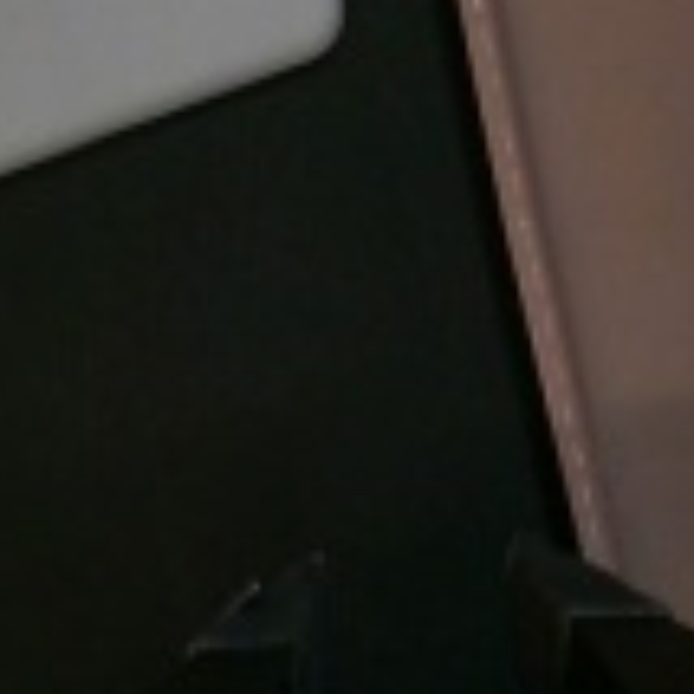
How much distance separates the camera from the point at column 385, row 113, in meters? about 0.219 m
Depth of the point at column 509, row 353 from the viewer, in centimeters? about 21.9 cm
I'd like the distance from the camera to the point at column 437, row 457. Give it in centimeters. about 21.5 cm
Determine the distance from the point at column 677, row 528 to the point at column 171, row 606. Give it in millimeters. about 110 mm
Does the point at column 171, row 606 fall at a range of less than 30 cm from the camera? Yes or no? yes
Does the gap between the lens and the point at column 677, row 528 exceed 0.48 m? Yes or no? no
